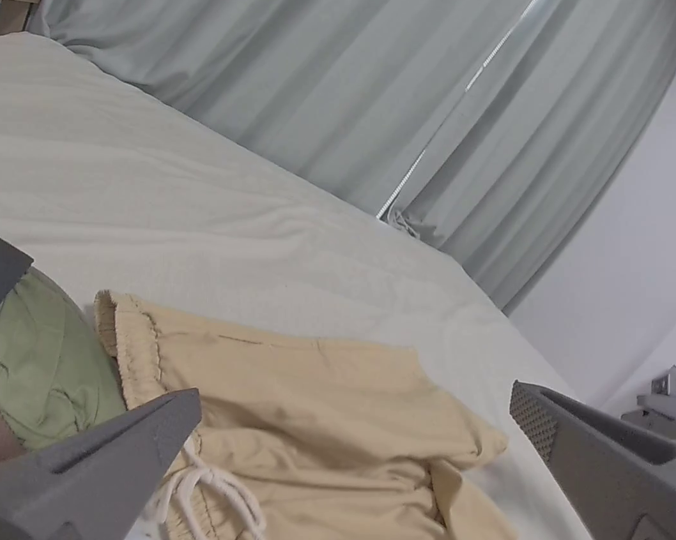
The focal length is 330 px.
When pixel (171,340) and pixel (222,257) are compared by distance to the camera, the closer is pixel (171,340).
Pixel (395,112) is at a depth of 112.5 centimeters.
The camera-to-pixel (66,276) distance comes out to 25.7 centimeters.
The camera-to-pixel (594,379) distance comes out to 166.7 centimeters.
